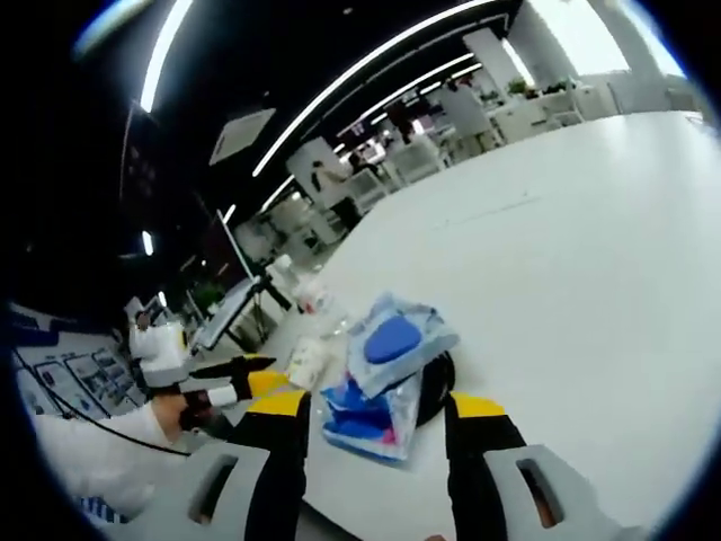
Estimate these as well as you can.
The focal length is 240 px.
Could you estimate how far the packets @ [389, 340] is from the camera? 29 centimeters from the camera.
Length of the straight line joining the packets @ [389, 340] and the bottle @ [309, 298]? Best guess: 18 centimeters.
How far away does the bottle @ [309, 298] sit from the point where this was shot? I'd estimate 40 centimeters.
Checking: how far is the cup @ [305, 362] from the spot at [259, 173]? It comes to 522 centimeters.
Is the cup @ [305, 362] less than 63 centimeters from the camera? Yes.
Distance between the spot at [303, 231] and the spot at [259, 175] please Best guess: 166 centimeters.
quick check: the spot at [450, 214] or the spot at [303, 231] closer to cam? The spot at [450, 214].
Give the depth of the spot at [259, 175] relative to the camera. Maybe 433 centimeters.
